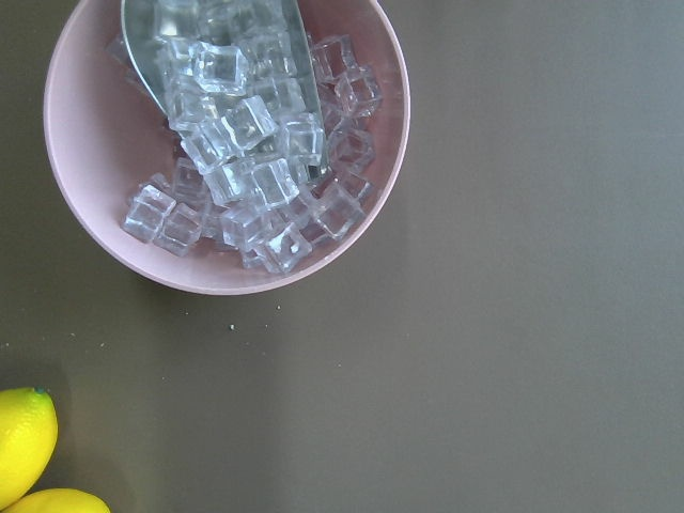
If you stretched a string from the surface at (429, 52) straight to the pink ice bowl located at (96, 235), how long would it be?
0.254m
Given the surface at (509, 187) and the pink ice bowl located at (96, 235), return the one farther from the camera.
the surface at (509, 187)
Can you tell how far the surface at (584, 162) is from the camera?
0.354m
